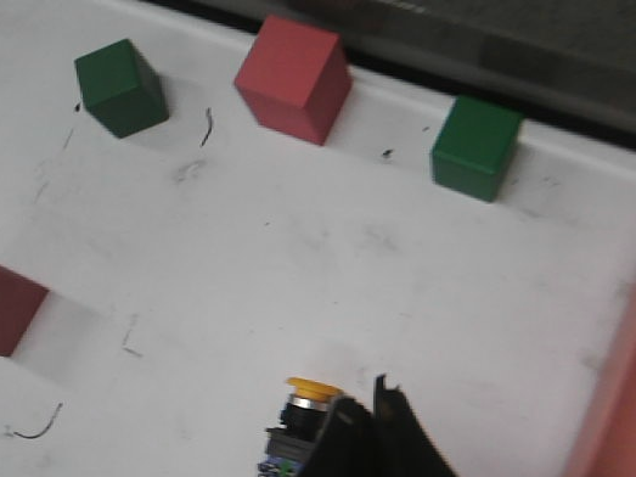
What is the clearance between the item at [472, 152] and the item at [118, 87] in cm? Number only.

22.7

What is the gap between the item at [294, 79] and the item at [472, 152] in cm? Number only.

9.1

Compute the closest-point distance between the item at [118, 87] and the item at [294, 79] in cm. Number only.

8.0

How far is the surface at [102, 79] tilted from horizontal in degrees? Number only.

2

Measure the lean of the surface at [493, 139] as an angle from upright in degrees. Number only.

86

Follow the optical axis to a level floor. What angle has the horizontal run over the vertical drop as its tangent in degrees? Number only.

23

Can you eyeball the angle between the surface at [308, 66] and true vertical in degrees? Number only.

88

